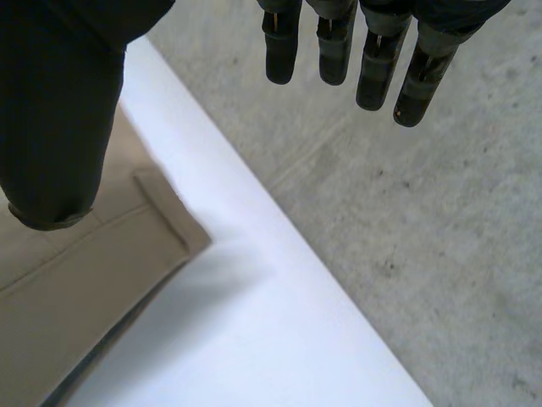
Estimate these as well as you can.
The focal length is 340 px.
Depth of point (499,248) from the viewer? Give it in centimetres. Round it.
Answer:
It's about 43 centimetres away.
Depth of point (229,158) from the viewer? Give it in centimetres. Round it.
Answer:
It's about 51 centimetres away.
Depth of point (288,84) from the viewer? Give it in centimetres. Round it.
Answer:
It's about 54 centimetres away.
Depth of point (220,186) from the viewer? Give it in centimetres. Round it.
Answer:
It's about 40 centimetres away.
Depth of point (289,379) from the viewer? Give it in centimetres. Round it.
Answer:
It's about 24 centimetres away.
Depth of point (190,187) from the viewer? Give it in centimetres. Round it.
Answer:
It's about 33 centimetres away.
